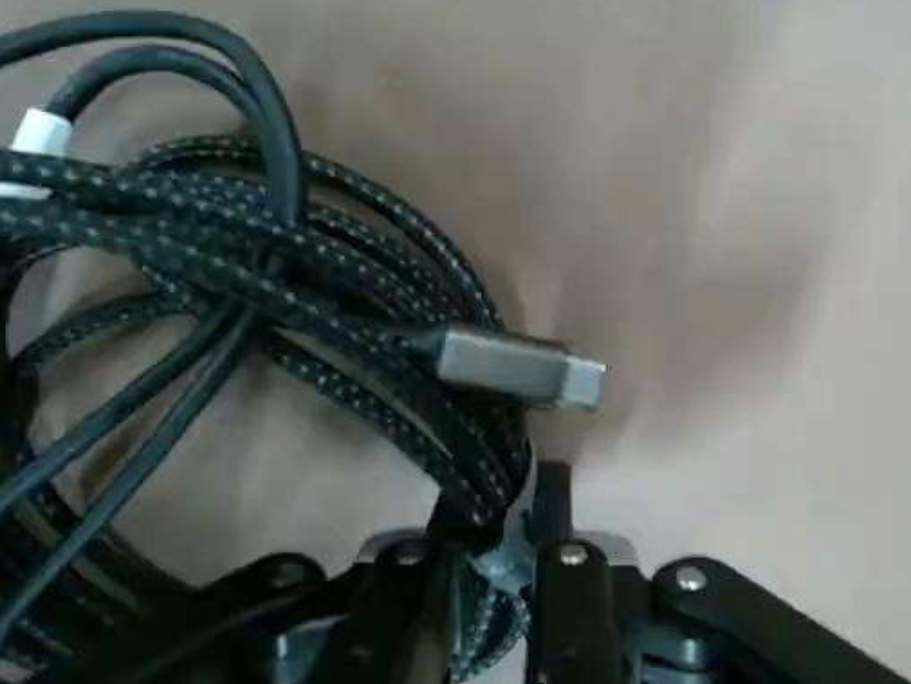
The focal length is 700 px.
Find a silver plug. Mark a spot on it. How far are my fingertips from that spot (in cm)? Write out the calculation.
Where the fingertips would meet: at (512, 500), depth: about 15.6 cm
Silver plug: at (522, 367), depth: about 11.4 cm
Ahead = object depth - fingertip depth = 11.4 - 15.6 = -4.2 cm
Right of the fingertips: about 0.4 cm
Down from the fingertips: about -3.5 cm
Distance = sqrt(ahead^2 + right^2 + down^2) = sqrt((-4.2)^2 + 0.4^2 + (-3.5)^2) = 5.5 cm
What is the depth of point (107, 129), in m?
0.142
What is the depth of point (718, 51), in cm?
13.5
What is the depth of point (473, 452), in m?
0.122
